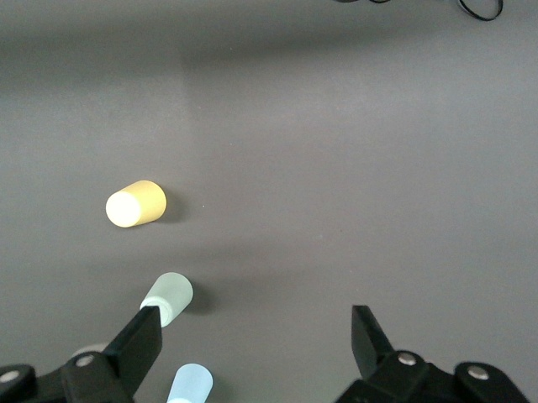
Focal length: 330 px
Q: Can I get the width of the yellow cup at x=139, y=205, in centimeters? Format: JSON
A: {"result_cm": 6.7}
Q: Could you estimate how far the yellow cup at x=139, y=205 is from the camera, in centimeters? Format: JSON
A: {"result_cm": 50.9}
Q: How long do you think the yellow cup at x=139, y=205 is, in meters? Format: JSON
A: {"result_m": 0.104}
